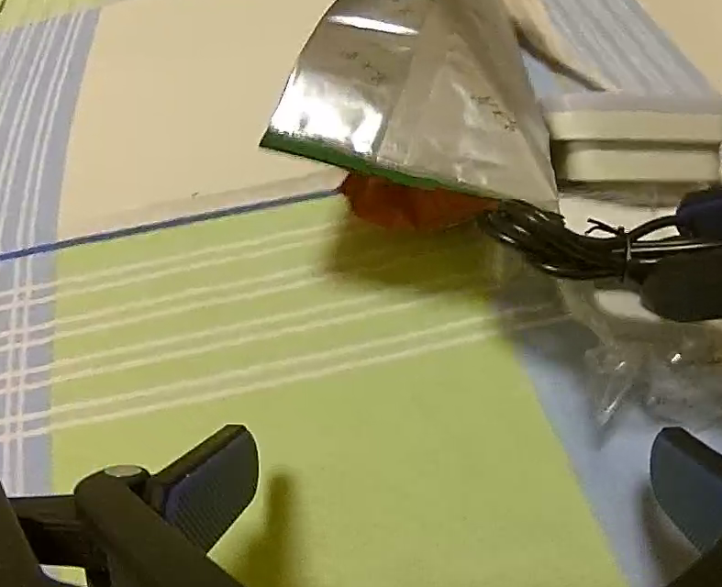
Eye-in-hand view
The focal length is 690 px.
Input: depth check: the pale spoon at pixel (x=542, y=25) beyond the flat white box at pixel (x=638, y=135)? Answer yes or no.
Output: Yes.
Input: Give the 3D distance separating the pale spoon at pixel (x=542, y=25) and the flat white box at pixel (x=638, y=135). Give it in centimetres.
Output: 11.5 centimetres.
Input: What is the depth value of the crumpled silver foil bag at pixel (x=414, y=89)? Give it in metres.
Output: 0.190 metres.
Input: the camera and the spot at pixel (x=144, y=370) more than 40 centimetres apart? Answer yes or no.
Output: No.
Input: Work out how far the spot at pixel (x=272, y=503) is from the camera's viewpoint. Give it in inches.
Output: 7.1 inches.
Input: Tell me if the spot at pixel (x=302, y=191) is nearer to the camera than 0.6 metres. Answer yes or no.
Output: Yes.
